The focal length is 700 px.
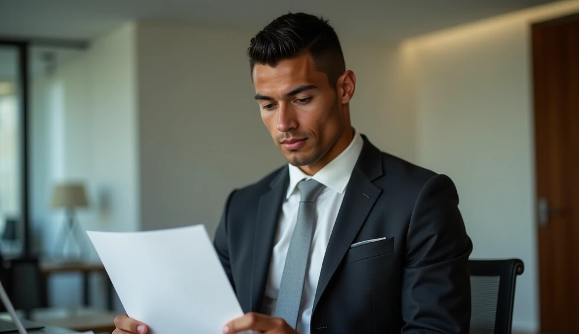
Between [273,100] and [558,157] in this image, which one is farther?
[558,157]

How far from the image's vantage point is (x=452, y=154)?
22.9ft

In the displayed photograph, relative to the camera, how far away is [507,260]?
1.71 m

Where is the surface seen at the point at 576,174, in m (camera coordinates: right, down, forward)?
(2.39, 0.06, 5.80)

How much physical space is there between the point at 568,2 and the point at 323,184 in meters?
4.79

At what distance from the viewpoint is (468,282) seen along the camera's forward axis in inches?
62.3

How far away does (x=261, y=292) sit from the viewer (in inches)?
72.3

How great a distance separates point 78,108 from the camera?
7.51 m

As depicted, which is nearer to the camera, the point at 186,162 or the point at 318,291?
the point at 318,291

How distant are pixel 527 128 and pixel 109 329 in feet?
15.5

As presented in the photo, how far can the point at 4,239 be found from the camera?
22.4 feet

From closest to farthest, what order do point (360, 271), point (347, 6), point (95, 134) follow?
point (360, 271) → point (347, 6) → point (95, 134)

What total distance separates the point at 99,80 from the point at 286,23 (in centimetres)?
549

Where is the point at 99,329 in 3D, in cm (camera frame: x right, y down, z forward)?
(-66, 56, 241)

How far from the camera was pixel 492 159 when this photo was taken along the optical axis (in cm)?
651

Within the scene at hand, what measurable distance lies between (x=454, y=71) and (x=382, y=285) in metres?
5.65

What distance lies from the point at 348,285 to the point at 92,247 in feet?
19.1

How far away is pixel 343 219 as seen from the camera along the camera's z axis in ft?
5.73

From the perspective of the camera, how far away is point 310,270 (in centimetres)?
178

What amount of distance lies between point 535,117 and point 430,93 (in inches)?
56.4

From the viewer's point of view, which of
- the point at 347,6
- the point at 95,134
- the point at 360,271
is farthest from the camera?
the point at 95,134

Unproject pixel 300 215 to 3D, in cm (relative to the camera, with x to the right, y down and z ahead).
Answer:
(3, 13, 184)
